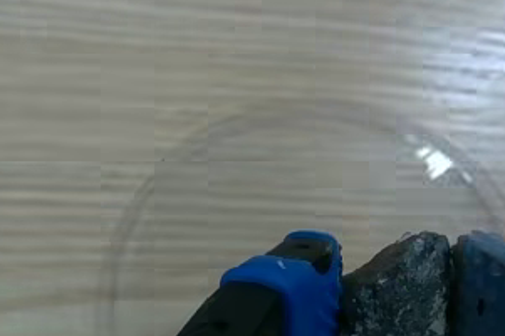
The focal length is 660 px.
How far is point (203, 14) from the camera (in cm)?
15.3
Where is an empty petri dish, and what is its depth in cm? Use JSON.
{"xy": [183, 199], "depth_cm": 15.2}
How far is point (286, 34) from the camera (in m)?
0.15
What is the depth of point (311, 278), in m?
0.12
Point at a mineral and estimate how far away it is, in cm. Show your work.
Location: (395, 315)
Edge pixels: (341, 307), (445, 312)
Span in pixels = √((445 − 341)² + (312 − 307)²) = 104 px
Actual span ≈ 2.2 cm
Depth = focal length × actual span ÷ span in pixels = 660 × 2.2 ÷ 104 = 14.0 cm
